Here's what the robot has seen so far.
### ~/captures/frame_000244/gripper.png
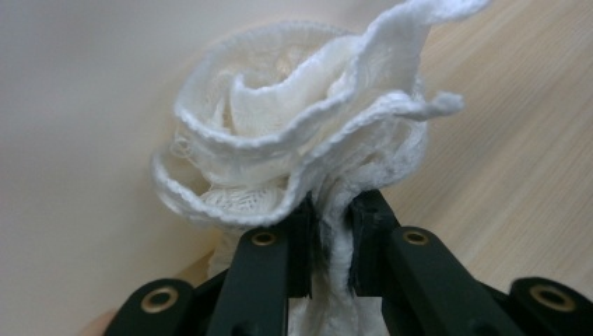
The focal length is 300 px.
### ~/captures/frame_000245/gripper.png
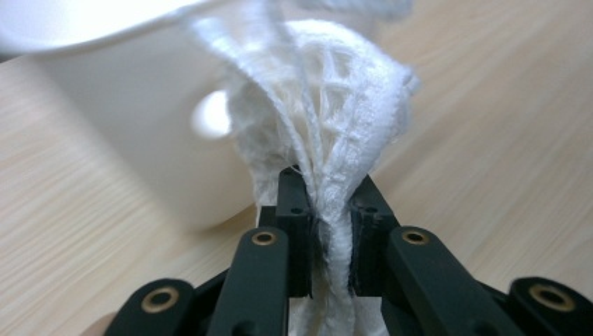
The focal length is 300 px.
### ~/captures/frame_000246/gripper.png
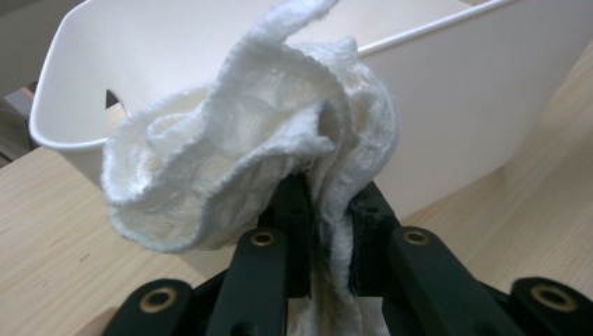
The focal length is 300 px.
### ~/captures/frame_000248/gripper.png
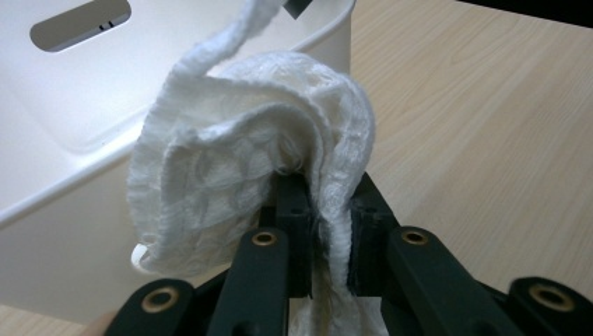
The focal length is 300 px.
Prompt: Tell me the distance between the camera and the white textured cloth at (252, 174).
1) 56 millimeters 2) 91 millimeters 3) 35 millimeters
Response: 2

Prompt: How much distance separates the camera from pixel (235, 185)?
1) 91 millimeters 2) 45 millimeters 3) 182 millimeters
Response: 1

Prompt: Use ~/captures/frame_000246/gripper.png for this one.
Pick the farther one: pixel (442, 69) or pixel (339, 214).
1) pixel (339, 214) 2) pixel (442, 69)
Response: 2

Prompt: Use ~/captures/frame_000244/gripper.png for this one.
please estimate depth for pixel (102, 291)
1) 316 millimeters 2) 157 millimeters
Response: 2

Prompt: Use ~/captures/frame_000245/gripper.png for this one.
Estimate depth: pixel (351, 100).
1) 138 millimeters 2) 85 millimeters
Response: 2

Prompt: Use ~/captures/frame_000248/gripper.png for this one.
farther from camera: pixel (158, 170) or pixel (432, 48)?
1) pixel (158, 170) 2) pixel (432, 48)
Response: 2

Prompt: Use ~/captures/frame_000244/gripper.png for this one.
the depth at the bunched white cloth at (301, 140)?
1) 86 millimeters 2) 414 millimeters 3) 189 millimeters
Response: 1

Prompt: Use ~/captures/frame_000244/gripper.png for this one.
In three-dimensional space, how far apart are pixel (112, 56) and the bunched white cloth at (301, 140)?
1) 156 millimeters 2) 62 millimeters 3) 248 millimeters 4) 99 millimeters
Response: 3

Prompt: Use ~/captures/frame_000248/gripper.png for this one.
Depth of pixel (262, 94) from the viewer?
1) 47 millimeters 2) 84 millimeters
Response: 2

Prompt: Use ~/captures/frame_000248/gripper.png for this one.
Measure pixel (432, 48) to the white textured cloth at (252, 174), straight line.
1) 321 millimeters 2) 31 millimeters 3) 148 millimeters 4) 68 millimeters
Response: 1

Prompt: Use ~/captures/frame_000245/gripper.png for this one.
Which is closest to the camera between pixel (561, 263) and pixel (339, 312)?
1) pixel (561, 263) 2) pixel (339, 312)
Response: 2

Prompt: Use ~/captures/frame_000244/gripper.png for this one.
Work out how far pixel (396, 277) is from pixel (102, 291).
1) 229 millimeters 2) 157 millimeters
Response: 2

